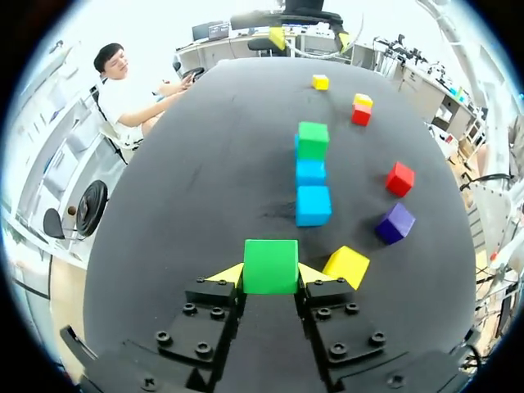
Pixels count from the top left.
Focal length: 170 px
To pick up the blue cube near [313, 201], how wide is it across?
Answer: Roughly 34 mm
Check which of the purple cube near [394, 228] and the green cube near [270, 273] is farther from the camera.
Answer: The purple cube
